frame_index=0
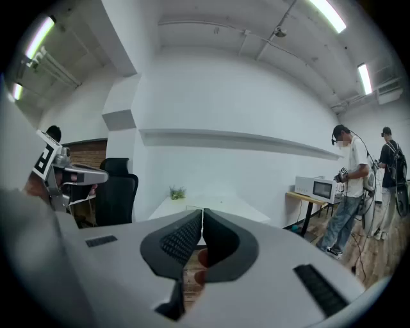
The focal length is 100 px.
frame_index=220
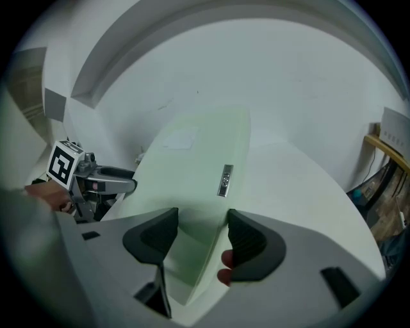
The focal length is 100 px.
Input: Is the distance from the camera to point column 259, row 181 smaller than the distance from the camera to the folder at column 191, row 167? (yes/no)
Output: No.
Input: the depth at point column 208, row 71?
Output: Its depth is about 29.0 cm.
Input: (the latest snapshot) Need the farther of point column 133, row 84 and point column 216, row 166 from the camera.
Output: Point column 133, row 84 is the more distant one.
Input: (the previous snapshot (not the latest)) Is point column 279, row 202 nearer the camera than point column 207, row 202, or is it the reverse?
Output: Point column 207, row 202 is in front.
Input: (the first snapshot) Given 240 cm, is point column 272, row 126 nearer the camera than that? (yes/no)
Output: Yes.
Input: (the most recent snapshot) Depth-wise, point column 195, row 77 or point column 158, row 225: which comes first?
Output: Point column 158, row 225 is in front.
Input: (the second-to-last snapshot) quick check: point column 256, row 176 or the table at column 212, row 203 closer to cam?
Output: The closer one is the table at column 212, row 203.
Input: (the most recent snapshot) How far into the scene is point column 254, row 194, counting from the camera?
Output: It's about 21.1 cm away.
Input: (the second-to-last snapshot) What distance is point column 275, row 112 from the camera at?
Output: 110.2 cm from the camera.
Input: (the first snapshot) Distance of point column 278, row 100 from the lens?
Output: It's 113.5 cm away.
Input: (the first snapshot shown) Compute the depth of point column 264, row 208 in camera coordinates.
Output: Close to 116.3 cm.
